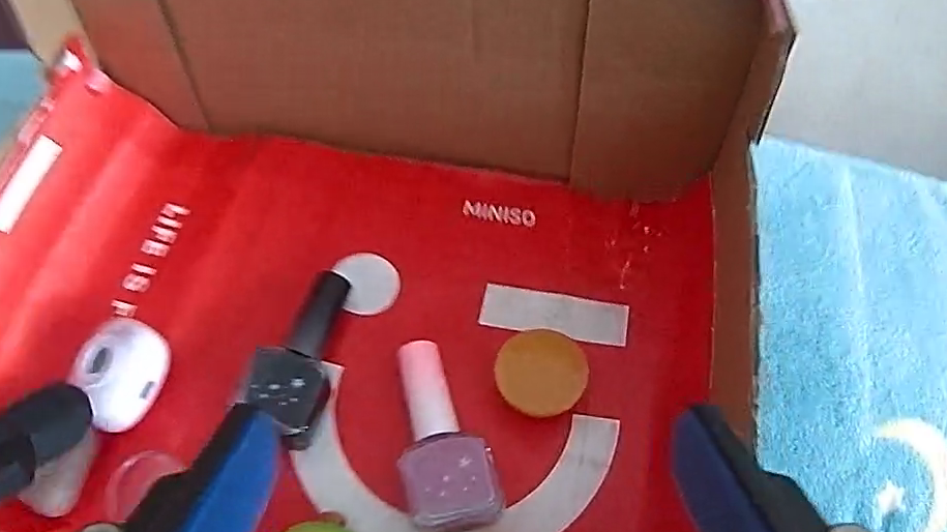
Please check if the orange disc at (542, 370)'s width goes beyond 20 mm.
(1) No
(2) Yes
2

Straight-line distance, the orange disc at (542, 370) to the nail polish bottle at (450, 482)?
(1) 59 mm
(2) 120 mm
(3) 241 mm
1

